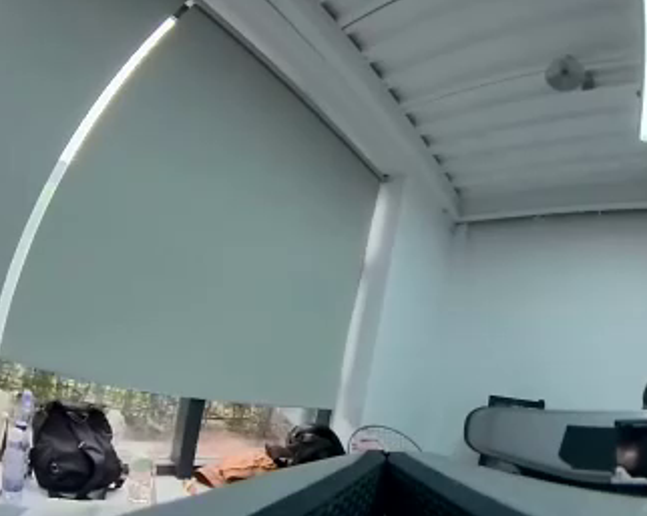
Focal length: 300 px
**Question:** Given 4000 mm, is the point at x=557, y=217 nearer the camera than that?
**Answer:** Yep

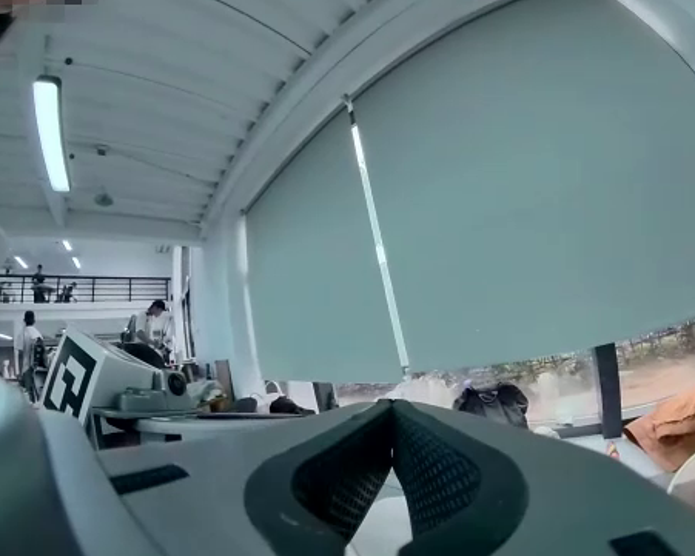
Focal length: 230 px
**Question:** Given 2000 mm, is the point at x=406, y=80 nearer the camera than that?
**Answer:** Yep

